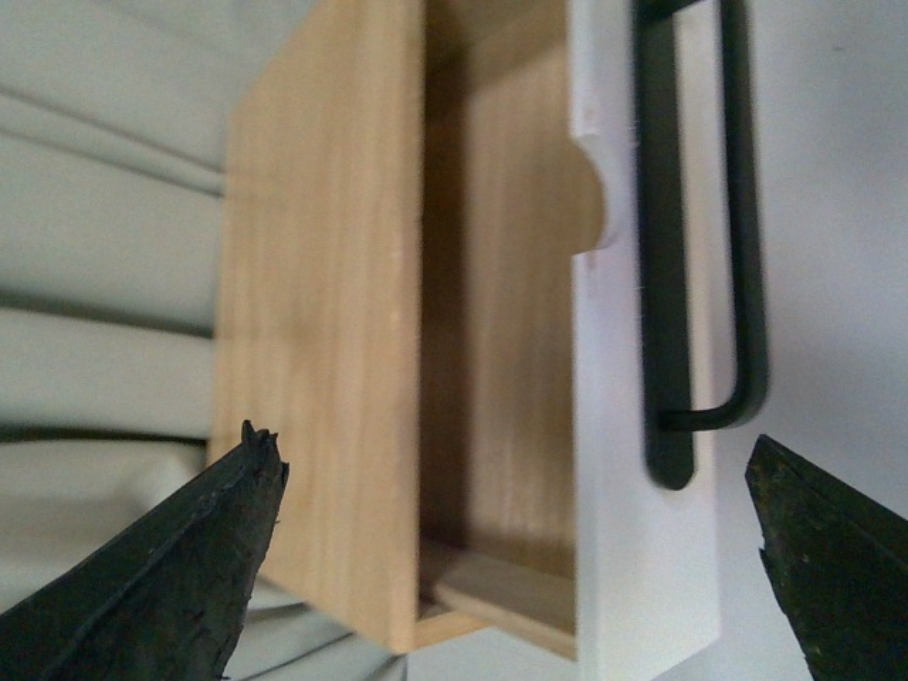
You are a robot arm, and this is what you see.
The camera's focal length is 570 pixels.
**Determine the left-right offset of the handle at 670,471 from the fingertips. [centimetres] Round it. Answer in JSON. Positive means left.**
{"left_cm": -6}

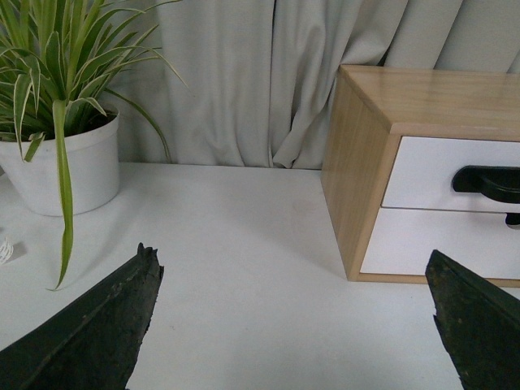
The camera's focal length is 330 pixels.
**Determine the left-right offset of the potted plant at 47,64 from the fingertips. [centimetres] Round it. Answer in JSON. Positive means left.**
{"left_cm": 25}

